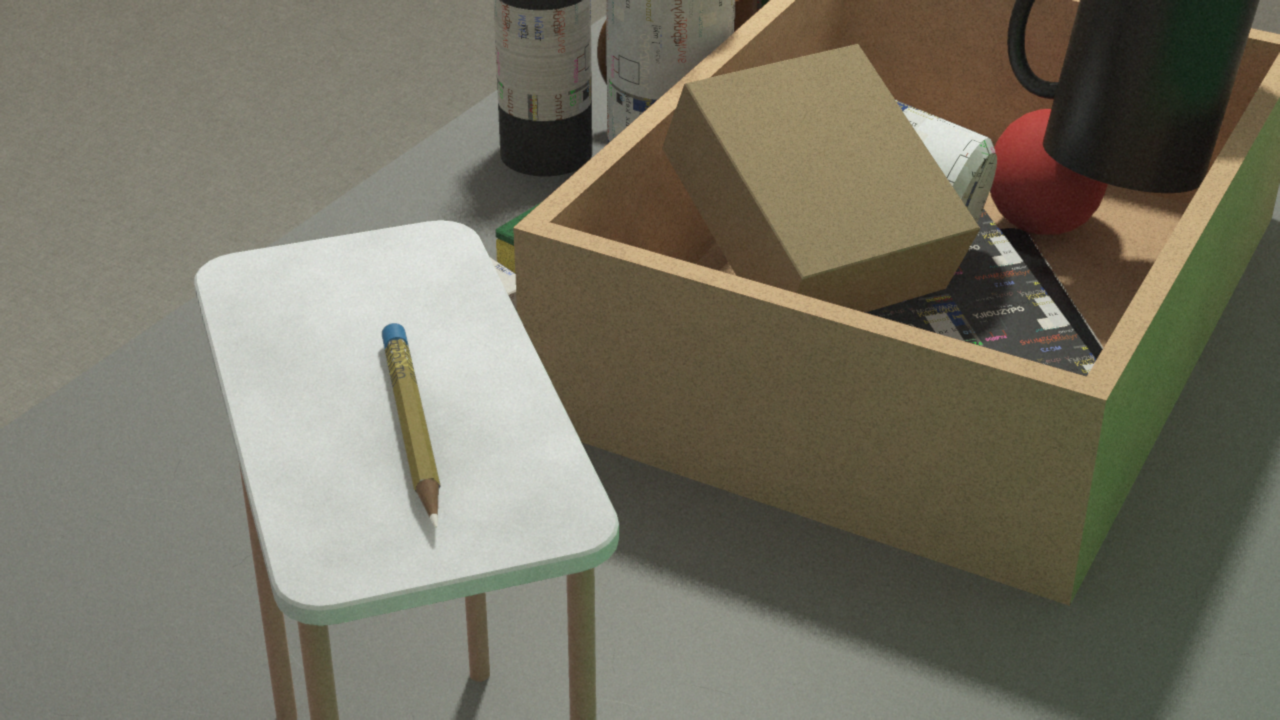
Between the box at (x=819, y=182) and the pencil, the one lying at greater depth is the box.
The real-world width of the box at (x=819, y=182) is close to 116 mm.
